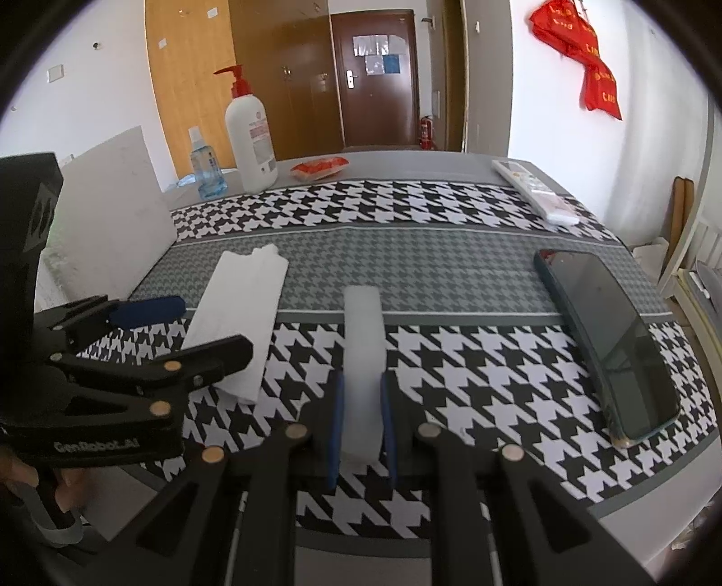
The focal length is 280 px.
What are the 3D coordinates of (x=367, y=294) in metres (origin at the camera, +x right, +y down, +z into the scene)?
(0.003, -0.007, 0.163)

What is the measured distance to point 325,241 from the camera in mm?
232

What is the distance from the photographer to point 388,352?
0.149 meters

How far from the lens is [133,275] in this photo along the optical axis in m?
0.215

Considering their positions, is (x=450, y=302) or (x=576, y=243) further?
(x=576, y=243)

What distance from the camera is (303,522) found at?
0.291 feet

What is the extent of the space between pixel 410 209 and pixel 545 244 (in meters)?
0.139

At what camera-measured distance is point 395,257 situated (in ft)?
0.683

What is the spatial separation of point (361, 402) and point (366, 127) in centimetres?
384.4

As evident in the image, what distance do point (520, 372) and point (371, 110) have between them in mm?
3807

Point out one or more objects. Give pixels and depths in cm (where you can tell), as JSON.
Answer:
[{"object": "checked counter", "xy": [474, 360], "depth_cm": 13.9}, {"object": "phone", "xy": [608, 338]}, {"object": "rolled white cloth", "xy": [363, 342], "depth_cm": 13.9}]

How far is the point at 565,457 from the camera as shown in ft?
0.300

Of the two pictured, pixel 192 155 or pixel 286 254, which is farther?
pixel 192 155

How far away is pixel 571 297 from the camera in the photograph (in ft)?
0.483

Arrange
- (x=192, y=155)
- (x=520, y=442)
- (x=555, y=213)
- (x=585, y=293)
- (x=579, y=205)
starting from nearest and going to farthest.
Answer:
1. (x=520, y=442)
2. (x=585, y=293)
3. (x=555, y=213)
4. (x=579, y=205)
5. (x=192, y=155)

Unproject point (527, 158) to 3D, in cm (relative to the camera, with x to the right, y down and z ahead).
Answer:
(76.7, -68.6, 97.3)

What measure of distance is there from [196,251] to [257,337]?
0.553ft

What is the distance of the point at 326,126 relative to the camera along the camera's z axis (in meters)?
2.433
